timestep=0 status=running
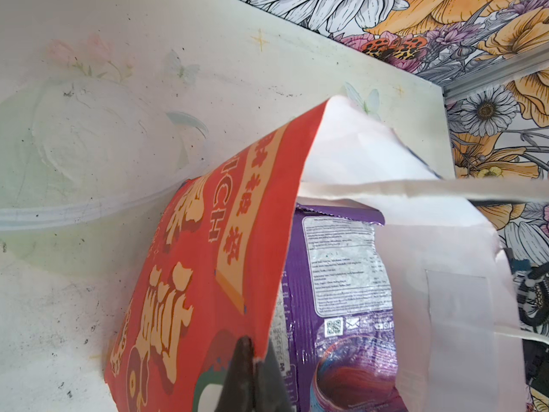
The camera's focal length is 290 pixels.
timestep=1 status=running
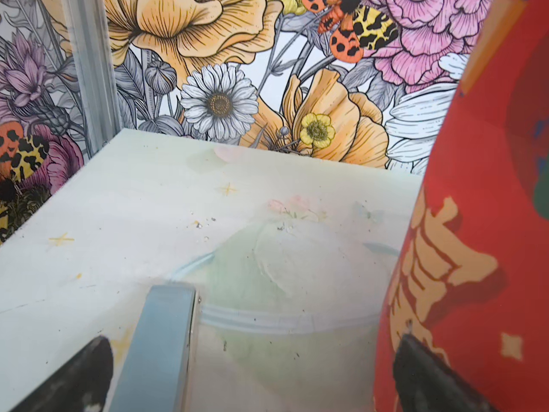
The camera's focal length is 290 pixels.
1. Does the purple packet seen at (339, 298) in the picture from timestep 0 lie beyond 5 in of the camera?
Yes
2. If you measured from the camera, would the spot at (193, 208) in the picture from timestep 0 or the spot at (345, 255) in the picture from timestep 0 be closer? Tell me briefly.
The spot at (193, 208) in the picture from timestep 0 is nearer the lens.
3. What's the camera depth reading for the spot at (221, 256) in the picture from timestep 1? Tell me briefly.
The camera is 11.9 in from the spot at (221, 256) in the picture from timestep 1.
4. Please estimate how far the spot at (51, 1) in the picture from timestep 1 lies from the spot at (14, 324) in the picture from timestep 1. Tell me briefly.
Roughly 13.9 in.
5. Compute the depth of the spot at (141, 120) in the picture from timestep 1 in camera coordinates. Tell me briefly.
19.0 in from the camera.
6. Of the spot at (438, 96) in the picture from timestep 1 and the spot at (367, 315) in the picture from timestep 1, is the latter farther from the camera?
No
